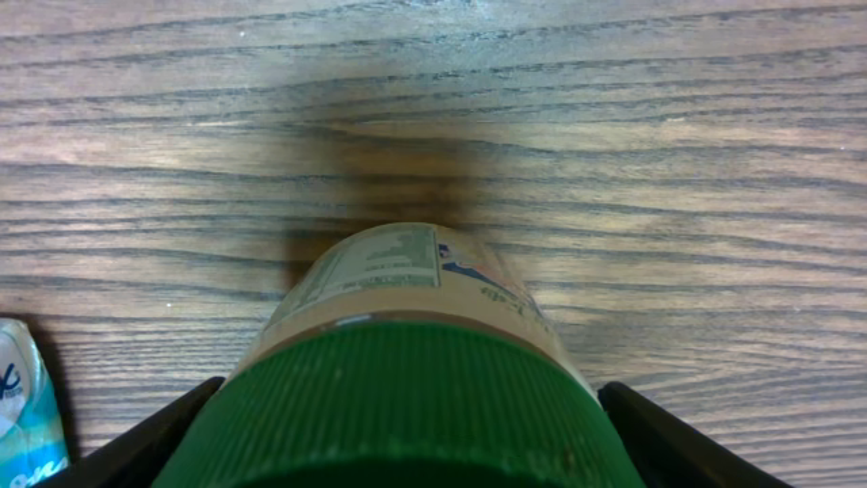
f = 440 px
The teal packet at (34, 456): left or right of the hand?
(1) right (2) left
(2)
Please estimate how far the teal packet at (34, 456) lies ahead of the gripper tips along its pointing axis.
9 millimetres
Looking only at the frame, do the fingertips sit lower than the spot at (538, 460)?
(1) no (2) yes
(1)
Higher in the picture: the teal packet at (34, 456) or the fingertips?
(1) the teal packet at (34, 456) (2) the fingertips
(2)
